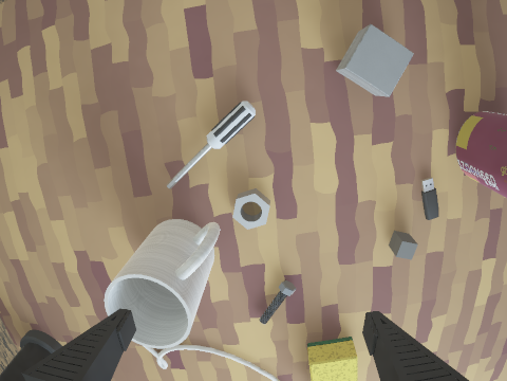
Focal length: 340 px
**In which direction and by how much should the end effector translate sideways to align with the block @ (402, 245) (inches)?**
right 5.5 in

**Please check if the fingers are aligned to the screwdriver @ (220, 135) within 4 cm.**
no

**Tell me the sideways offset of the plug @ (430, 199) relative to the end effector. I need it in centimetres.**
right 17.2 cm

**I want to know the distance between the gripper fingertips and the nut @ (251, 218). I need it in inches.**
7.7 in

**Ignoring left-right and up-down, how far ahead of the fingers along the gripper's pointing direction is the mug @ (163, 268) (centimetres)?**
10.8 cm

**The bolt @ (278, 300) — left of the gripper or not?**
no

